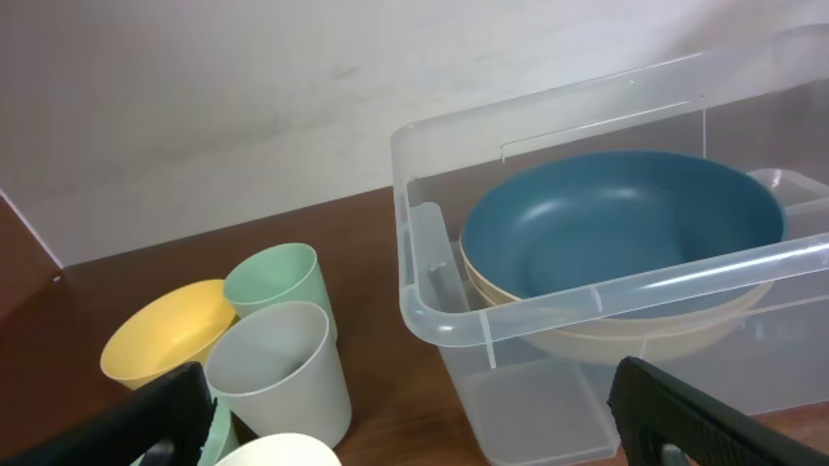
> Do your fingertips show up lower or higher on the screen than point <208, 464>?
Higher
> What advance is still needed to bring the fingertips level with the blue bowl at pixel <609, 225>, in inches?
Around 10 inches
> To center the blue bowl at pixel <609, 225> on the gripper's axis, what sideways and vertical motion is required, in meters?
Right 0.17 meters and down 0.08 meters
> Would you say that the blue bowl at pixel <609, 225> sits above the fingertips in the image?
Yes
